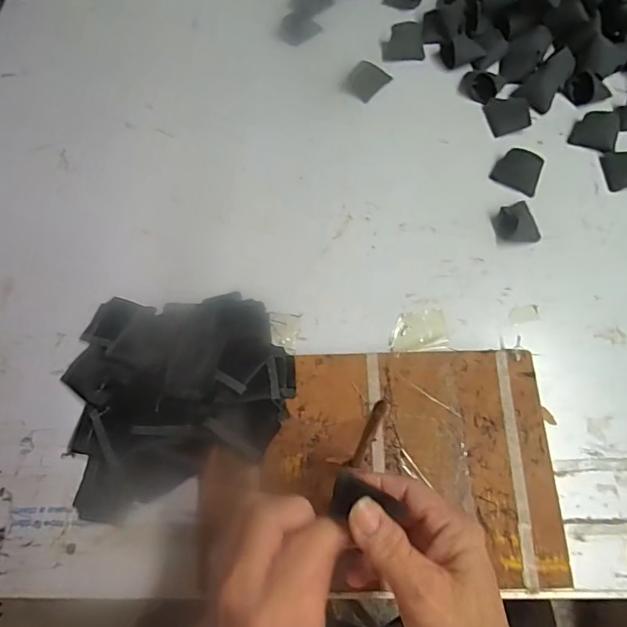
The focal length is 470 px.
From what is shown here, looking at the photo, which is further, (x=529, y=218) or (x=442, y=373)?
(x=529, y=218)

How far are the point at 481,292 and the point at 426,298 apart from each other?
0.052m

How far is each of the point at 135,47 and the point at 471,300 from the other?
478 millimetres

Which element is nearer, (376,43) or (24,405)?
(24,405)

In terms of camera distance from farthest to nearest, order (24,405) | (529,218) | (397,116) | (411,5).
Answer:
(411,5) > (397,116) > (529,218) > (24,405)

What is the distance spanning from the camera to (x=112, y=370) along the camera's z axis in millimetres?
392

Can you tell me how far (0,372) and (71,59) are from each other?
0.371 meters

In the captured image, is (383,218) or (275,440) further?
(383,218)

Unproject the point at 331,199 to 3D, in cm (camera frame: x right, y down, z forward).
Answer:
(1.8, -11.4, 46.5)

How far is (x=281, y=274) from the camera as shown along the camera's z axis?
437 millimetres

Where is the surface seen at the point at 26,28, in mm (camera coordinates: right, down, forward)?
(-345, -343, 561)

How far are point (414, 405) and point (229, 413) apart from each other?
0.489 feet

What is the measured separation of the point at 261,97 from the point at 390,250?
0.234 metres

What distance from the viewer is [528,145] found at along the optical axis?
0.488 metres

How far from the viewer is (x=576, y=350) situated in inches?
16.11

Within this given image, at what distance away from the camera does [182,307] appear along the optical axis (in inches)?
16.40

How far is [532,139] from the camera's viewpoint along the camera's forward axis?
492mm

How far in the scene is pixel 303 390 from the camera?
38.6 cm

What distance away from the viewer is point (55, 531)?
0.363m

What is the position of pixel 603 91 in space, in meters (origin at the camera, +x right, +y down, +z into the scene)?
(0.312, -0.239, 0.502)

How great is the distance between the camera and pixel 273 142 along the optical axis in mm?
497

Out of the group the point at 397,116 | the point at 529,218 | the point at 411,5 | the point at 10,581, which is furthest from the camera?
the point at 411,5

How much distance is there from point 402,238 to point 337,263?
6.9 cm
